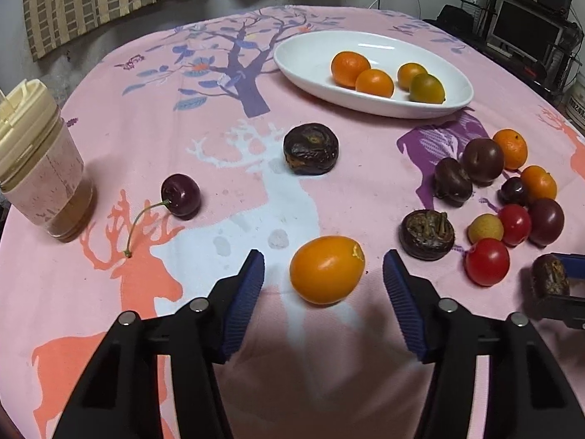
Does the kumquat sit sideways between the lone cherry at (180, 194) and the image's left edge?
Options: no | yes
no
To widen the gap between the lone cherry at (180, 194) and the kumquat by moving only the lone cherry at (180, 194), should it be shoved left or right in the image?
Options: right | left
left
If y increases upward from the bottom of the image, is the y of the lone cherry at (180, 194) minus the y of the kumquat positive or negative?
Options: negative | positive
positive
